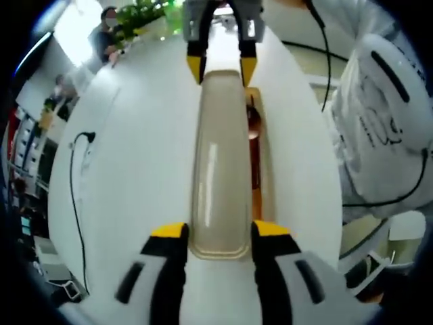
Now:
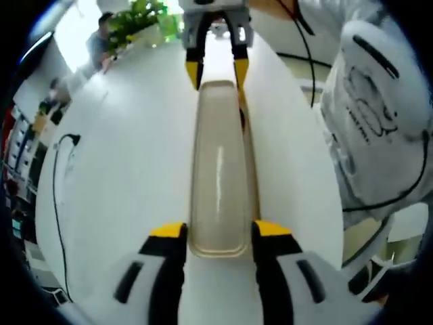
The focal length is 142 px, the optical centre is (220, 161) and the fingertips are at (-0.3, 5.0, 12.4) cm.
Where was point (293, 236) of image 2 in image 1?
[292, 236]
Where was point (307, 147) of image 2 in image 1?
[314, 148]
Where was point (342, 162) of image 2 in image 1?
[347, 162]
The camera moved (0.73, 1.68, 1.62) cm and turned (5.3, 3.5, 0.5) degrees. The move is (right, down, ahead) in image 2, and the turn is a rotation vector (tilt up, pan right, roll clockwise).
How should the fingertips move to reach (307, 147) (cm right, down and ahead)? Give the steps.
In image 1: (314, 148)
Lens distortion: noticeable, but triangulation still works here
Corrected for the turn = (314, 148) rotated by (-5.3, -3.5, -0.5) degrees = (302, 161)
Shift in y = 161 - 147 = 14 px
Pixels from centre = 161 - 161 = 0 px
Depth = (focal length * move down - pixels from centre * move ahead) / shift = (142 * 1.68 - 0 * 1.62) / 14 = (238.56 - 0) / 14 = 238.56 / 14 = 17.0 cm
Right of the camera ~ 12.0 cm
Down from the camera ~ -1.9 cm
Offset = (right, down, depth) - fingertips = (12.0, -1.9, 17.0) - (-0.3, 5.0, 12.4) = (12.3, -6.9, 4.6) cm
Between the fingers? no
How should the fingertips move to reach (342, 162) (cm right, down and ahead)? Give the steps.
In image 1: (347, 162)
Lens distortion: noticeable, but triangulation still works here
Corrected for the turn = (347, 162) rotated by (-5.3, -3.5, -0.5) degrees = (333, 174)
Shift in y = 174 - 162 = 12 px
Pixels from centre = 174 - 161 = 13 px
Depth = (focal length * move down - pixels from centre * move ahead) / shift = (142 * 1.68 - 13 * 1.62) / 12 = (238.56 - 21.06) / 12 = 217.5 / 12 = 18.1 cm
Right of the camera ~ 21.4 cm
Down from the camera ~ 0.2 cm
Offset = (right, down, depth) - fingertips = (21.4, 0.2, 18.1) - (-0.3, 5.0, 12.4) = (21.7, -4.8, 5.7) cm
Between the fingers? no
